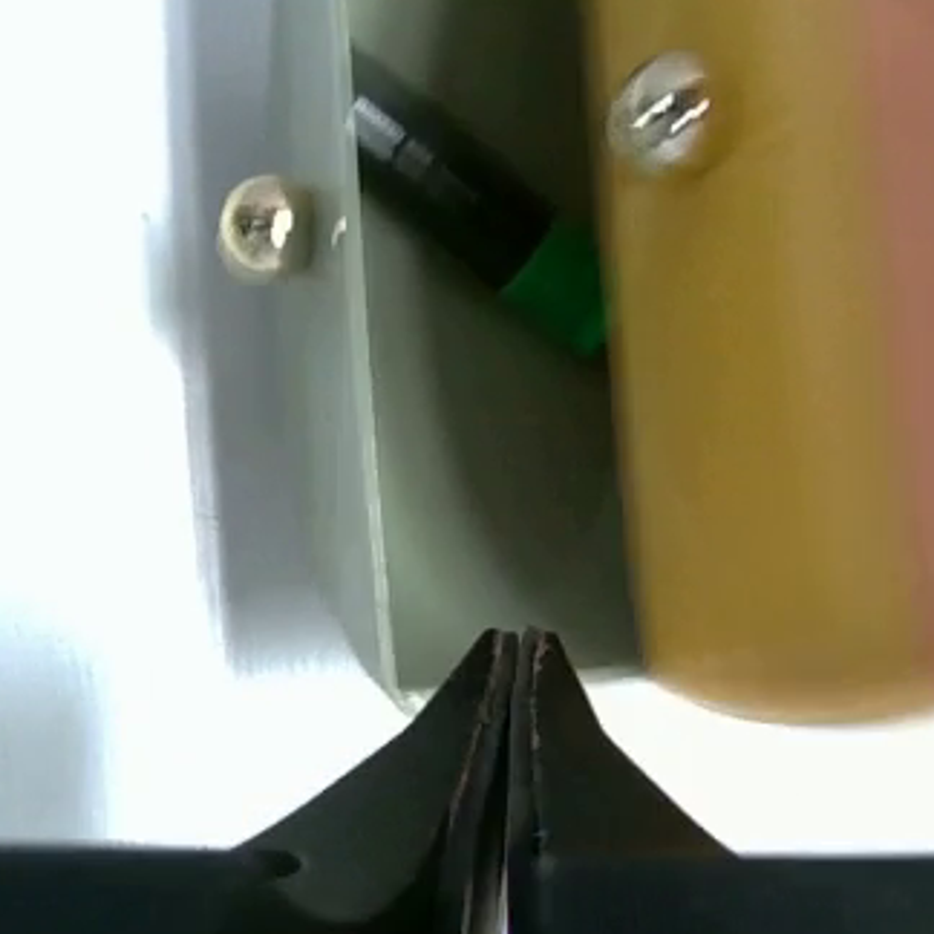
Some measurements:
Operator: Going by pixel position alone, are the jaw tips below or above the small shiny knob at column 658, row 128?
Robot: below
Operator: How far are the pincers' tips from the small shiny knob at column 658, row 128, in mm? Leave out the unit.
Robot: 113
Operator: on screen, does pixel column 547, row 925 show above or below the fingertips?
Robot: below
